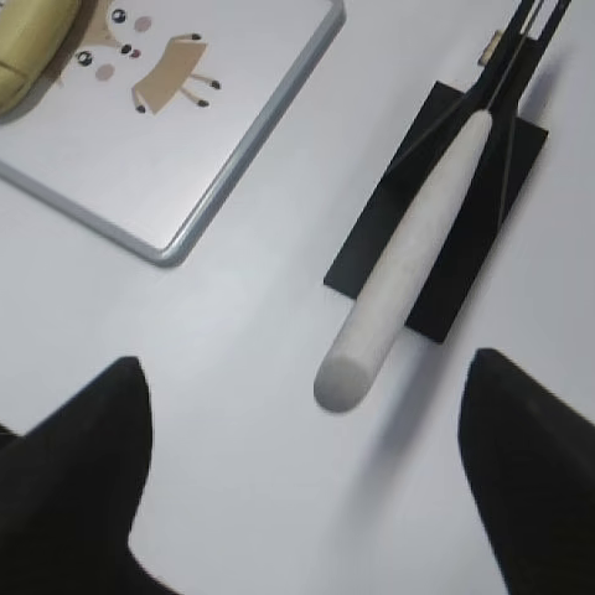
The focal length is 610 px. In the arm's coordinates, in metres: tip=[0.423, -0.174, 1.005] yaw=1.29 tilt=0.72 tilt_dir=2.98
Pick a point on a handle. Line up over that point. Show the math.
Handle: pixel (351, 366)
Spot straight below the gripper: (345, 433)
Offset right in the picture ≈ 0.006 m
Offset up in the picture ≈ 0.017 m
Picture right, in the arm's axes = (cos(yaw), sin(yaw)) = (cos(1.29), sin(1.29)) = (0.277, 0.961)
Picture up, in the arm's axes = (-sin(yaw), cos(yaw)) = (-0.961, 0.277)
Move = offset right · picture right + offset up · picture up = 0.006 · (0.277, 0.961) + 0.017 · (-0.961, 0.277) = (-0.015, 0.010) m
Target = tip + move = (0.423, -0.174) + (-0.015, 0.010) = (0.408, -0.164) m
Length of the move = √((-0.015)² + 0.010²) = 0.018 m
Lined up before moving (within 0.02 m)? 0.018 < 0.02, so yes
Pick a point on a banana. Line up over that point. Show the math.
Banana: pixel (14, 50)
Spot straight below the gripper: (345, 433)
Offset right in the picture ≈ -0.188 m
Offset up in the picture ≈ 0.220 m
Picture right, in the arm's axes = (cos(yaw), sin(yaw)) = (cos(1.29), sin(1.29)) = (0.277, 0.961)
Picture up, in the arm's axes = (-sin(yaw), cos(yaw)) = (-0.961, 0.277)
Move = offset right · picture right + offset up · picture up = -0.188 · (0.277, 0.961) + 0.220 · (-0.961, 0.277) = (-0.263, -0.120) m
Target = tip + move = (0.423, -0.174) + (-0.263, -0.120) = (0.160, -0.294) m
Length of the move = √((-0.263)² + (-0.120)²) = 0.289 m
Lined up before moving (within 0.02 m)? 0.289 ≥ 0.02, so no
